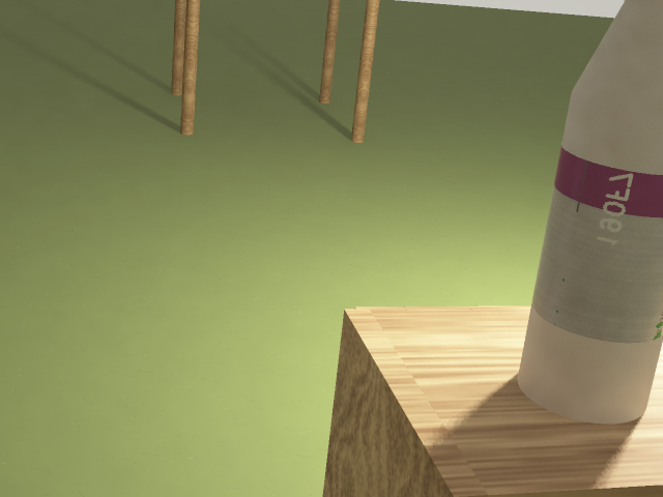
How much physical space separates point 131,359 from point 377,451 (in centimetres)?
72.6

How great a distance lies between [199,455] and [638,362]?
2.049 ft

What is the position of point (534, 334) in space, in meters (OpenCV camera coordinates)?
(0.092, 0.039, 0.444)

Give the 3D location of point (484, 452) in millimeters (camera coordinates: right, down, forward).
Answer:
(62, 84, 402)

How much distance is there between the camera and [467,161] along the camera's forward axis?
84.32 inches

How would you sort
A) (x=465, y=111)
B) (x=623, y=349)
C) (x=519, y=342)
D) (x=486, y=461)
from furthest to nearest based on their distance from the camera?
(x=465, y=111) → (x=519, y=342) → (x=623, y=349) → (x=486, y=461)

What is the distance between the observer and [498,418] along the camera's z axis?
0.429m

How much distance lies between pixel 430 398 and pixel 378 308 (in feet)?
0.316

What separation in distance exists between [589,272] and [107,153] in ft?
5.284

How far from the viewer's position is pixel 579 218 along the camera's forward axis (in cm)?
41.1

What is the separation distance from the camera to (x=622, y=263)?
407 millimetres

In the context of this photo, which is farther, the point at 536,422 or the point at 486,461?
the point at 536,422

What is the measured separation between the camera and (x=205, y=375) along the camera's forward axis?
44.26 inches

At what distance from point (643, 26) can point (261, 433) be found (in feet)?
2.358

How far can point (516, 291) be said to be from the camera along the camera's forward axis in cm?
146.0

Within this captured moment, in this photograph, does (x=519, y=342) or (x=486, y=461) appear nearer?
(x=486, y=461)

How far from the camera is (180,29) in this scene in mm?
2398

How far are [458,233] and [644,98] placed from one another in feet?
4.259

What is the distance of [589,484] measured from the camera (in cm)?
38.8

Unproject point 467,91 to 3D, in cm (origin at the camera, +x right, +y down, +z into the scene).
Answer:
(40.1, -46.2, 289.0)

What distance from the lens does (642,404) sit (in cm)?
44.1

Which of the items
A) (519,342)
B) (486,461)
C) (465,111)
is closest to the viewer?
(486,461)
